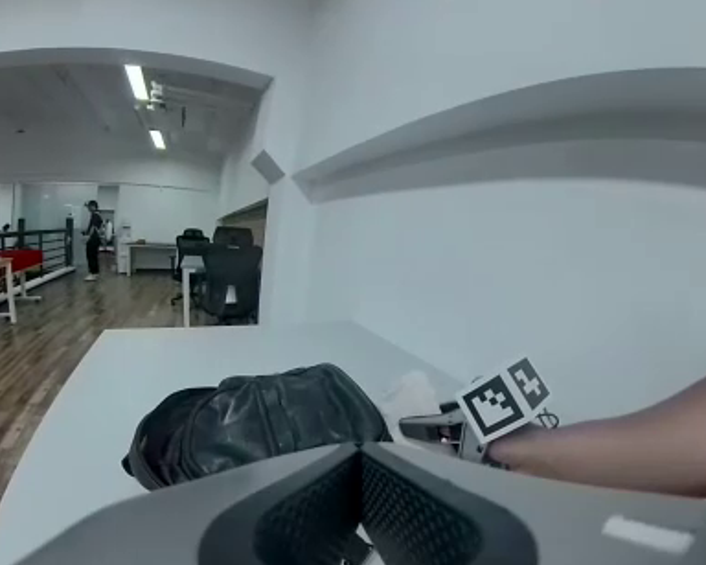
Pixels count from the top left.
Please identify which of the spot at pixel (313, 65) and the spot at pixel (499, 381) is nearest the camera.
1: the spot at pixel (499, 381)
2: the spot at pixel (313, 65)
1: the spot at pixel (499, 381)
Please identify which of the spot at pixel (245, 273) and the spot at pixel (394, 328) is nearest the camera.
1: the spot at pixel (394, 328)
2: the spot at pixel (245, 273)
1: the spot at pixel (394, 328)
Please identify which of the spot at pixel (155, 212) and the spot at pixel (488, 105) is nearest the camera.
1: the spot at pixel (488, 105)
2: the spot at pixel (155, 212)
1: the spot at pixel (488, 105)
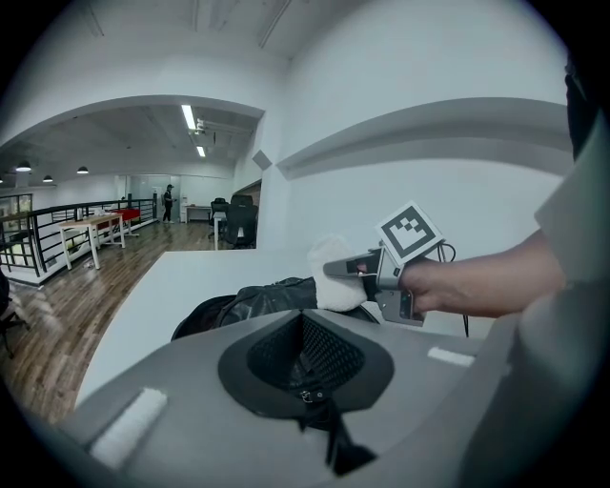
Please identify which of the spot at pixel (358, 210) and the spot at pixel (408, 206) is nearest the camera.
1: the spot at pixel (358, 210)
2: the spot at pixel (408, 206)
2: the spot at pixel (408, 206)
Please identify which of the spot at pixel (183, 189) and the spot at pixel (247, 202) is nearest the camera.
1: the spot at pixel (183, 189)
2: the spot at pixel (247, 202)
2: the spot at pixel (247, 202)
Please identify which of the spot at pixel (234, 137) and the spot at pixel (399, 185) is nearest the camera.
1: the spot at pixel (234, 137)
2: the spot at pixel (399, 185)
2: the spot at pixel (399, 185)
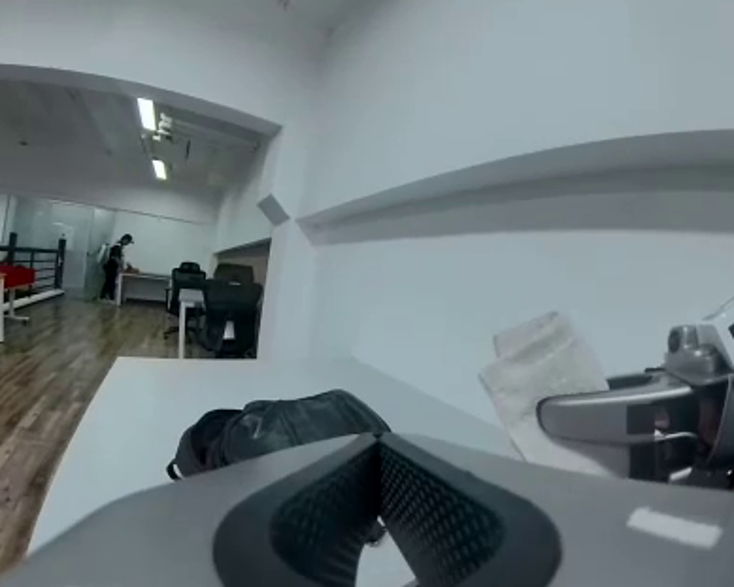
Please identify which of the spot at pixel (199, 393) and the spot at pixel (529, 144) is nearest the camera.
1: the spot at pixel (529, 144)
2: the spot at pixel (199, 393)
1: the spot at pixel (529, 144)
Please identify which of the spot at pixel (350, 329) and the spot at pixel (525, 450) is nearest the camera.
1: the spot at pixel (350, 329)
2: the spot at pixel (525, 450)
2: the spot at pixel (525, 450)
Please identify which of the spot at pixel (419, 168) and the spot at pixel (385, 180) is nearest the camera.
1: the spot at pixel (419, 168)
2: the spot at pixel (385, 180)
1: the spot at pixel (419, 168)
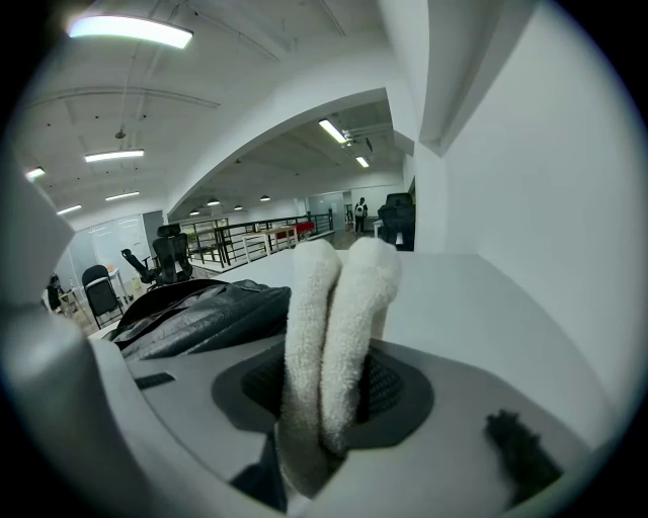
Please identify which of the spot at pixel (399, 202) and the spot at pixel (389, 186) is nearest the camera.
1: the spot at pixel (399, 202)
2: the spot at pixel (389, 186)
1: the spot at pixel (399, 202)
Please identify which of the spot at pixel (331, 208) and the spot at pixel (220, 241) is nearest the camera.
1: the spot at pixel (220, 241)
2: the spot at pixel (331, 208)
1: the spot at pixel (220, 241)
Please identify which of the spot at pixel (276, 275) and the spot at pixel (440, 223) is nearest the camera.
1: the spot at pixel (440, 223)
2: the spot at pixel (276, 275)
2: the spot at pixel (276, 275)
